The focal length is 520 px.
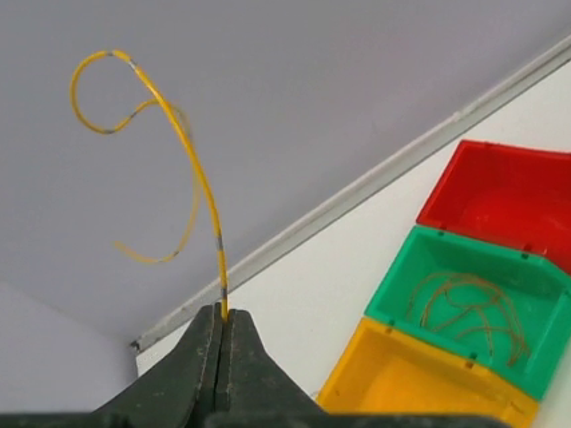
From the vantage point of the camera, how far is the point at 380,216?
2.395 ft

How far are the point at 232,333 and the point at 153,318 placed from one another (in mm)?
754

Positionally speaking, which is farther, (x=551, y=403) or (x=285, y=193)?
(x=285, y=193)

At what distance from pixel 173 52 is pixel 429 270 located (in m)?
0.38

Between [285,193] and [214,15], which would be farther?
[285,193]

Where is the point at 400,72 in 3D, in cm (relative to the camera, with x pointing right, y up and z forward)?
(14.5, 17.8, 69.2)

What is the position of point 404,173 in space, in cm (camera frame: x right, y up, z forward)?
(16.7, 5.6, 76.0)

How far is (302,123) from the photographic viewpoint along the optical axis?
0.69 metres

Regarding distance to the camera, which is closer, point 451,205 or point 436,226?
point 436,226

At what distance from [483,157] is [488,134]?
112mm

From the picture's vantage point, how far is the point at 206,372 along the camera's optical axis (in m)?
0.09

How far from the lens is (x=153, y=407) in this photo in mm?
74

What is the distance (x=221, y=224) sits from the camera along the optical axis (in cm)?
75.0

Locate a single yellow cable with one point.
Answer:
(193, 159)

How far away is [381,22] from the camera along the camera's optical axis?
636mm

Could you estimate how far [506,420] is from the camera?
1.575 ft

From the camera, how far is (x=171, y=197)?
68.8 cm

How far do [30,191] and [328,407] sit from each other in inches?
16.67
